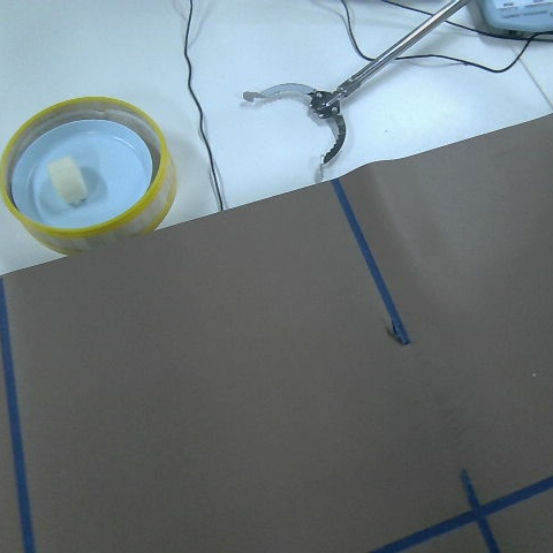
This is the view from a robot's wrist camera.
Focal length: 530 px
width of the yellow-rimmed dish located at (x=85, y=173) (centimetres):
18.5
